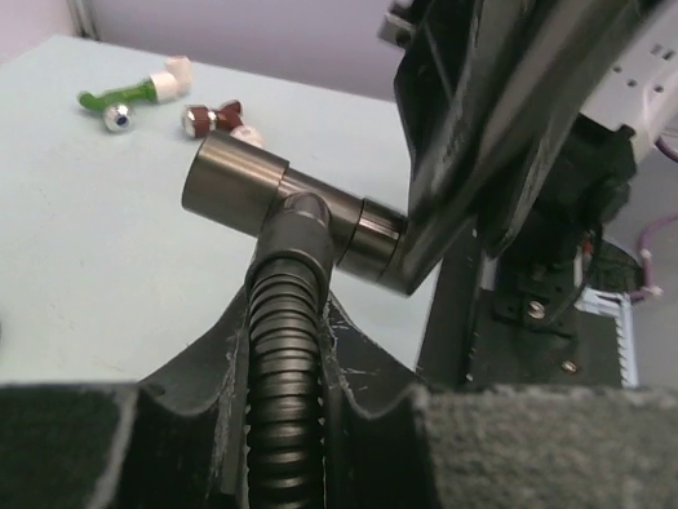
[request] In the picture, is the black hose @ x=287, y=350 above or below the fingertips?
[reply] In the picture, the black hose @ x=287, y=350 is below the fingertips.
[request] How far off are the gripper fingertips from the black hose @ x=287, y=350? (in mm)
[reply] The black hose @ x=287, y=350 is 38 mm away.
